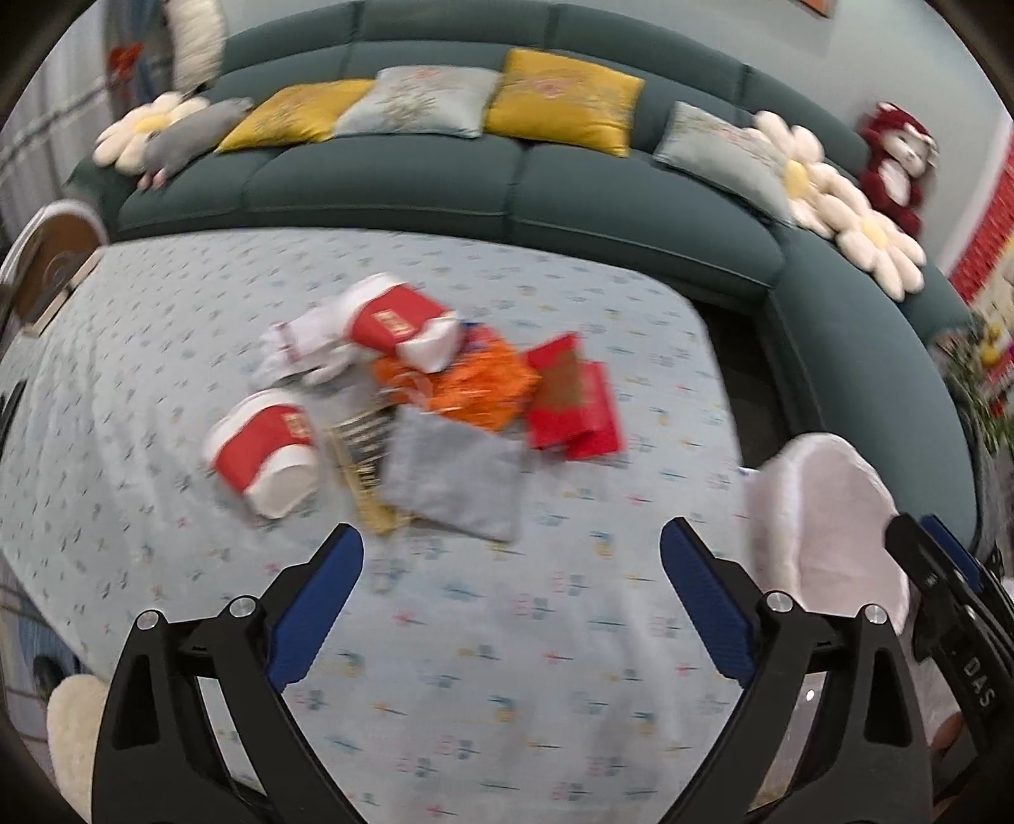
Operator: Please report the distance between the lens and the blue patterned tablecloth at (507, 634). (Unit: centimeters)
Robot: Approximately 21.8cm.
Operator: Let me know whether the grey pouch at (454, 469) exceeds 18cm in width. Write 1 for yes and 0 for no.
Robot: 0
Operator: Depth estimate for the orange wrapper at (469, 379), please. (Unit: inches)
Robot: Approximately 10.8in.
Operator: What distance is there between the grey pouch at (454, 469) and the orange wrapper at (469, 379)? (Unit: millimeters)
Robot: Approximately 63mm.
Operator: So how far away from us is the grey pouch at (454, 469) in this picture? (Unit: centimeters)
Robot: Approximately 26.2cm.
